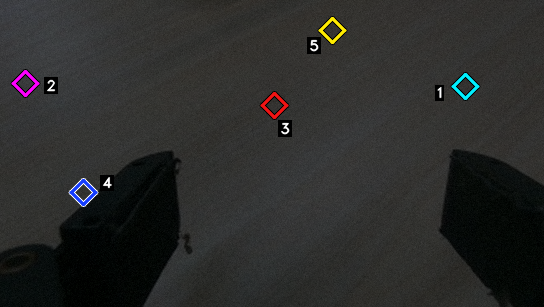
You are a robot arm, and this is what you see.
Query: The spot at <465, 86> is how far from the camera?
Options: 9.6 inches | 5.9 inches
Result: 5.9 inches
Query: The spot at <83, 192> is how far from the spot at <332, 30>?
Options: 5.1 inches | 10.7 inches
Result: 5.1 inches
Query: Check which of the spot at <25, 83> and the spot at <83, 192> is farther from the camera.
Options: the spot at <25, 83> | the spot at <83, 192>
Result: the spot at <25, 83>
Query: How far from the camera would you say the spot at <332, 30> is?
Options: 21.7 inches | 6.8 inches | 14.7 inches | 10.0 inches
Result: 6.8 inches
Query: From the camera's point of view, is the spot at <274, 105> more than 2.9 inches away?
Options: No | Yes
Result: Yes
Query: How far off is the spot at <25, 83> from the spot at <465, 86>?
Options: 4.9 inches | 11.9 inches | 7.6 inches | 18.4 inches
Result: 7.6 inches
